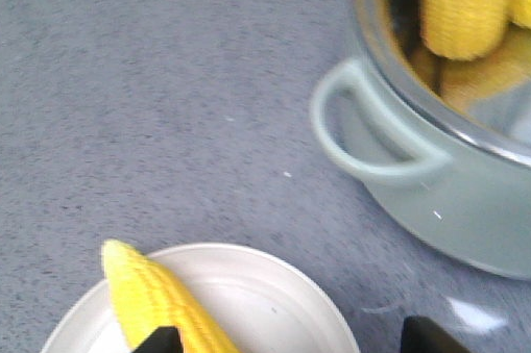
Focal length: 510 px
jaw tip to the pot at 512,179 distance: 14 cm
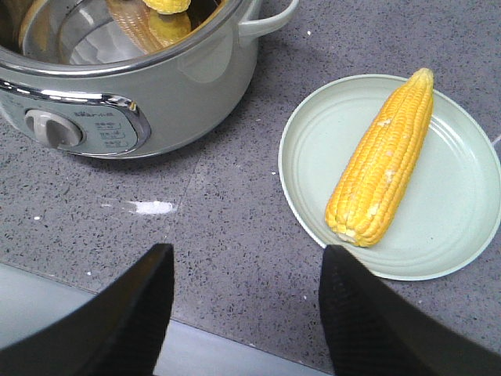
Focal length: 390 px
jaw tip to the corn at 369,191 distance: 21 cm
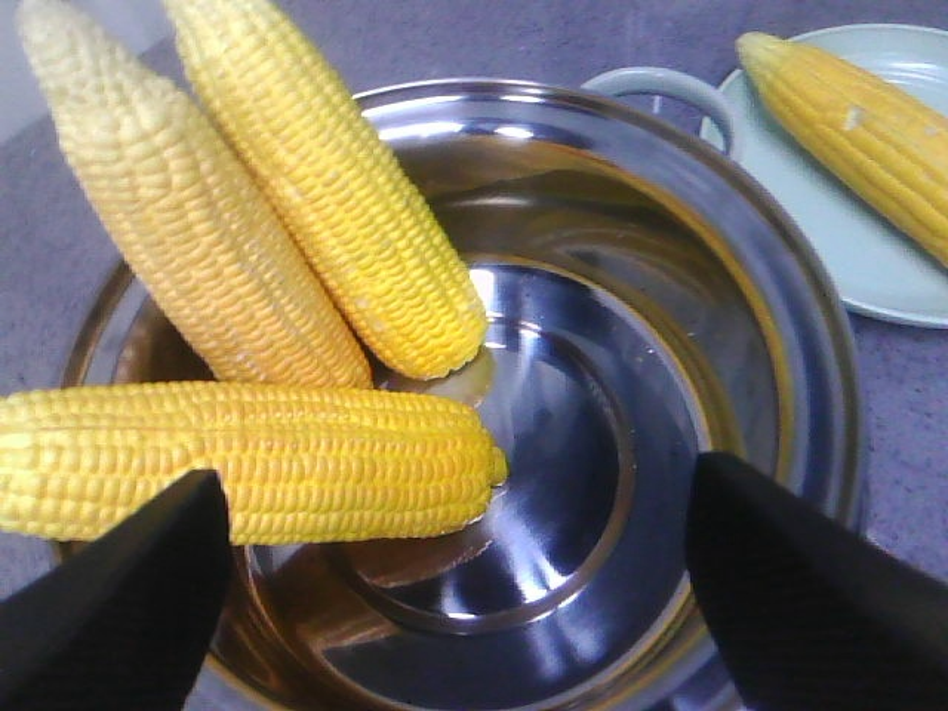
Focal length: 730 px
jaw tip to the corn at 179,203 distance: 14 cm
